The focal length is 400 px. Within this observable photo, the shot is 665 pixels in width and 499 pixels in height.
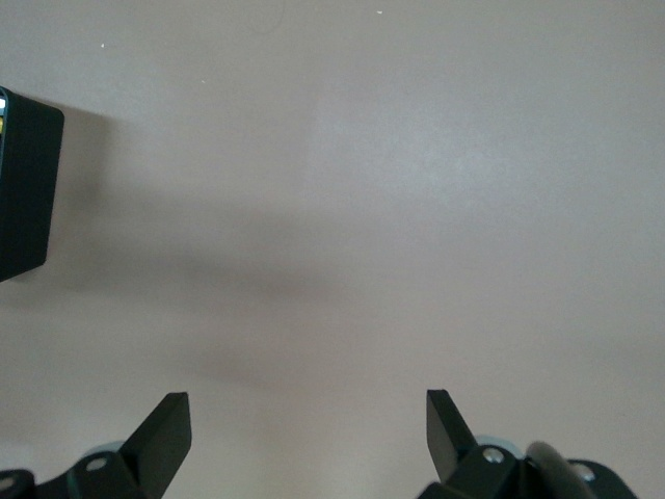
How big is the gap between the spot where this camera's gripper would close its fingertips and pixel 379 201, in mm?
397

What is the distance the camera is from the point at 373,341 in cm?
56.6

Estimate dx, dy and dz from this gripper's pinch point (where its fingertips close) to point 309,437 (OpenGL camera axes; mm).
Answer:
(-28, -217, -432)

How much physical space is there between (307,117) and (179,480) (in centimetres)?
57.7

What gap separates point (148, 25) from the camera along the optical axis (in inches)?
20.13

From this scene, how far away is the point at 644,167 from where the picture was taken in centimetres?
50.9

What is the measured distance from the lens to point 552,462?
0.351 feet

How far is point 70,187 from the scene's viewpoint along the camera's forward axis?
55.2 centimetres

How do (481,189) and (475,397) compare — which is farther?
(475,397)

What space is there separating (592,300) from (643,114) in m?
0.245

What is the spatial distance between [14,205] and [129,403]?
32.0 centimetres

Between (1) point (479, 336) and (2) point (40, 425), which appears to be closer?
(1) point (479, 336)

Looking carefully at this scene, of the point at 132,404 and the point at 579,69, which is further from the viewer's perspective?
the point at 132,404

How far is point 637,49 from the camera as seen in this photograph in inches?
19.17

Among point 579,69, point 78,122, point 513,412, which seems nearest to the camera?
point 579,69

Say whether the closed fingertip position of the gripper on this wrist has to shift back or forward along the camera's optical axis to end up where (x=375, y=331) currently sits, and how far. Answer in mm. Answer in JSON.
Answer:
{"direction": "forward", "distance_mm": 400}

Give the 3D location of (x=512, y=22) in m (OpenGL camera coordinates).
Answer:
(0.218, 0.281, -0.489)

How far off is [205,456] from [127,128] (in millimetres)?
492

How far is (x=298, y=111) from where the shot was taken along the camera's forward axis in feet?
1.706

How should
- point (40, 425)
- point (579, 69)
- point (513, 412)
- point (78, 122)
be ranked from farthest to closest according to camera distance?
1. point (40, 425)
2. point (513, 412)
3. point (78, 122)
4. point (579, 69)

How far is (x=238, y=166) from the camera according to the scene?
53.6 centimetres

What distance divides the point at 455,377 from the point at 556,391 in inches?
5.65

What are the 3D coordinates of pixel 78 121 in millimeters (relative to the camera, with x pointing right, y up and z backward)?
(-346, 175, -536)

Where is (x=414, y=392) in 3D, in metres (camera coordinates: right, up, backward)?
(0.113, -0.203, -0.575)

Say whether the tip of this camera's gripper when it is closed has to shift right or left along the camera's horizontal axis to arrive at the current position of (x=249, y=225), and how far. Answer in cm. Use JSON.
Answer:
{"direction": "left", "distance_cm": 10.5}

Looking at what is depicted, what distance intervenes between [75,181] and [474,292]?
569 millimetres

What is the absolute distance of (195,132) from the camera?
1.742 ft
